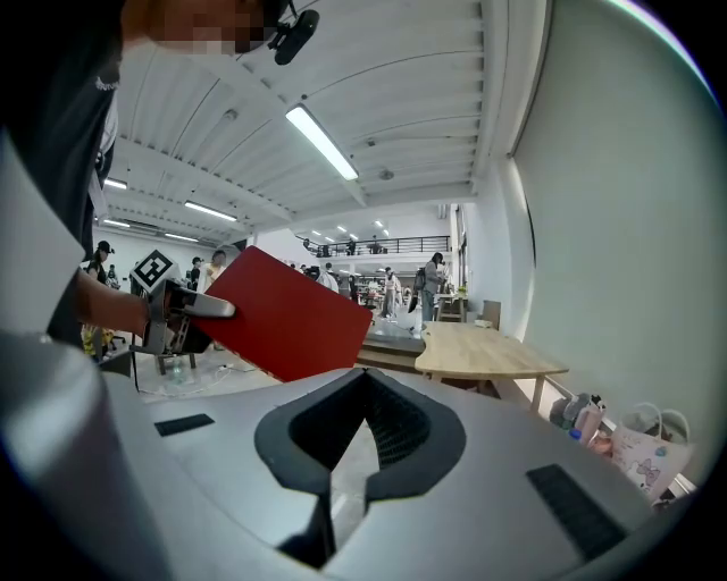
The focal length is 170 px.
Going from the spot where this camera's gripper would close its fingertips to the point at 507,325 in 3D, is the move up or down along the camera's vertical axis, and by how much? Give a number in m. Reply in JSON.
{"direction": "down", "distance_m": 0.344}

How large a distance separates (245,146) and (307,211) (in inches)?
80.21

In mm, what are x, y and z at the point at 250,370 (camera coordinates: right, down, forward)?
(-1486, 1117, 1854)

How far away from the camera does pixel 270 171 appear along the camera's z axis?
7.389 ft

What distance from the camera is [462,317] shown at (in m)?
2.53

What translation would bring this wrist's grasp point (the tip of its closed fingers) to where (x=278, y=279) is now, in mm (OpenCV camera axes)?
(-154, -62, 194)

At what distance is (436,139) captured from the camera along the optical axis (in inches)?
62.56

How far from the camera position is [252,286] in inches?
10.80

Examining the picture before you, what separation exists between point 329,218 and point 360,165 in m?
1.57

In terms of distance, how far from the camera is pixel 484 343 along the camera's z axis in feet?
3.44

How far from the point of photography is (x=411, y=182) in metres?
2.56

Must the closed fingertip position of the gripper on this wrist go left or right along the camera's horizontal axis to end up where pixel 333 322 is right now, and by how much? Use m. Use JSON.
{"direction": "left", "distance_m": 0.052}

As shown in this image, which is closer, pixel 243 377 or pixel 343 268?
pixel 243 377

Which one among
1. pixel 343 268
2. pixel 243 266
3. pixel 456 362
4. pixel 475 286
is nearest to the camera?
pixel 243 266

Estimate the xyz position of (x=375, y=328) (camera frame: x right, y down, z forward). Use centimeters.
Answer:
(22.0, 94.6, 361.7)

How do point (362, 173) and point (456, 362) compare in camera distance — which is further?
point (362, 173)

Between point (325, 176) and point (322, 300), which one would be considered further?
point (325, 176)

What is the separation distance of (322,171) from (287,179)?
0.65 metres

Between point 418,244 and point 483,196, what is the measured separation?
266.5cm

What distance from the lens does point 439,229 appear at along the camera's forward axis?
4502mm

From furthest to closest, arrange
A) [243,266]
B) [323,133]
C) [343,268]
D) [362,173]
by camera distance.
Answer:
[343,268] → [362,173] → [323,133] → [243,266]

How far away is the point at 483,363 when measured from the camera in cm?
72.2

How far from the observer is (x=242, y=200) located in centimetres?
303.4

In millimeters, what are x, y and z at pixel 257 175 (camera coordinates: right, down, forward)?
(-1780, -1806, 2287)

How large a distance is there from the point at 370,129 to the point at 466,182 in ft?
5.83

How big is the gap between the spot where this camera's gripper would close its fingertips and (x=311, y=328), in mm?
203

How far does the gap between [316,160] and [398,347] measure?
307.7 centimetres
